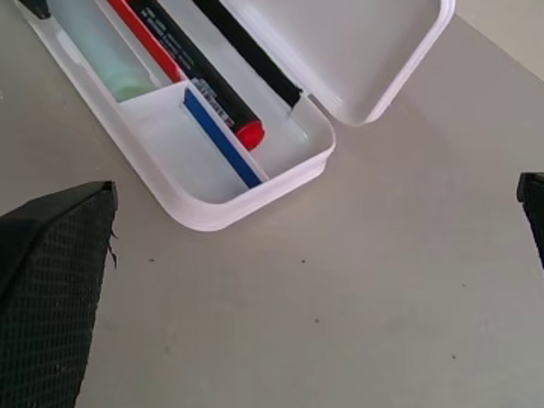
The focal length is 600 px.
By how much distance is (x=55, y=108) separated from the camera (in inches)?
10.06

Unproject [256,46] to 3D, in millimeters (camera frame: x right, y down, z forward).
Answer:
(-8, -79, 294)

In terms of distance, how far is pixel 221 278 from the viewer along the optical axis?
0.777 ft

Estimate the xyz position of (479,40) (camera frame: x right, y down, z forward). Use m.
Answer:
(0.138, -0.108, 0.384)

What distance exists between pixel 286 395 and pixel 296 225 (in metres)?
0.072

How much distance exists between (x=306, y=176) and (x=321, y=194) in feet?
0.038

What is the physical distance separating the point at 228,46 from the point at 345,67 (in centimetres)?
6.7

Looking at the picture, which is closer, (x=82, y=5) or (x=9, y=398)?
(x=9, y=398)

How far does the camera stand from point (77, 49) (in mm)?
253

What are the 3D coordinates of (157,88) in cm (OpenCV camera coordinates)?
(-5.2, -5.3, 26.8)

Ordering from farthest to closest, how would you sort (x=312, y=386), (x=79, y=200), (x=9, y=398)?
(x=312, y=386)
(x=79, y=200)
(x=9, y=398)

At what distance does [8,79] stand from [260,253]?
133mm

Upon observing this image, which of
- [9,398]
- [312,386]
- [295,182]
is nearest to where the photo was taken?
[9,398]

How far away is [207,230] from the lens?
24.6cm

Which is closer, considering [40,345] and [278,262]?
[40,345]

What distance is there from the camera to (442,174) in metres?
0.306

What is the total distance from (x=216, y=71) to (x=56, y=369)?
215mm

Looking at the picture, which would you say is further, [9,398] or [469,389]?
[469,389]

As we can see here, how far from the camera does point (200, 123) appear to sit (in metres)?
0.270

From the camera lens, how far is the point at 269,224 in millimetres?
258

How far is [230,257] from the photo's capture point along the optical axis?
0.798ft

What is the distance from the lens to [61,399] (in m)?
0.080

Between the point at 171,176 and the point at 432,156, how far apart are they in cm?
14.5
